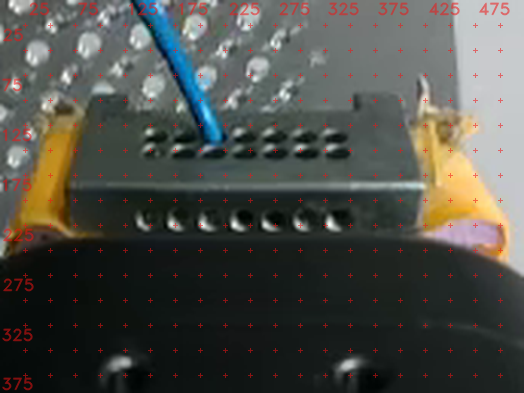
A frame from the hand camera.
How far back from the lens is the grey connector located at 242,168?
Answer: 0.123 meters
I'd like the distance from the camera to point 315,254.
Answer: 0.090 meters
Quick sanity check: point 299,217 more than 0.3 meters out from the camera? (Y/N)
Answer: N
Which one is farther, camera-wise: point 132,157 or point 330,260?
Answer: point 132,157
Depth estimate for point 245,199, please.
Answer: 0.121 meters
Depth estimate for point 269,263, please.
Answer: 0.089 meters
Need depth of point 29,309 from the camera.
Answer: 0.083 meters
